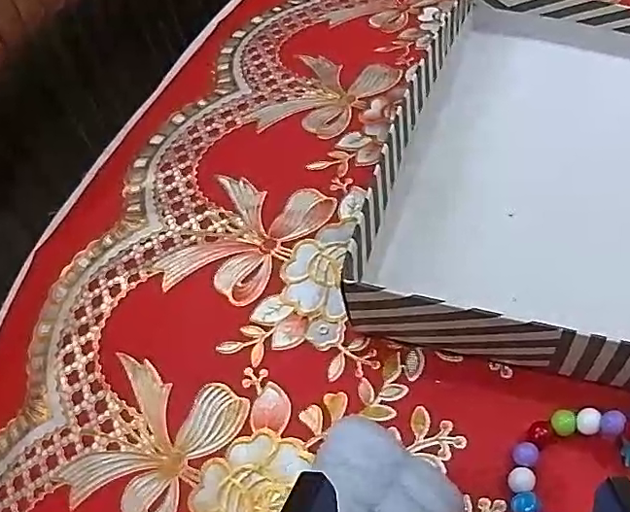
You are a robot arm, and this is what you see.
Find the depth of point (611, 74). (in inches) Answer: 12.1 in
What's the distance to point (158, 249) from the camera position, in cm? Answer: 28.6 cm
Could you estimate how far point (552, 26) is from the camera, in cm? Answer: 32.3 cm
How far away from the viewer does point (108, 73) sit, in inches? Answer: 18.7 in
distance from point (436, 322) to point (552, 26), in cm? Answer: 22.3 cm
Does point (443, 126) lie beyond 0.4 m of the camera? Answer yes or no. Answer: no
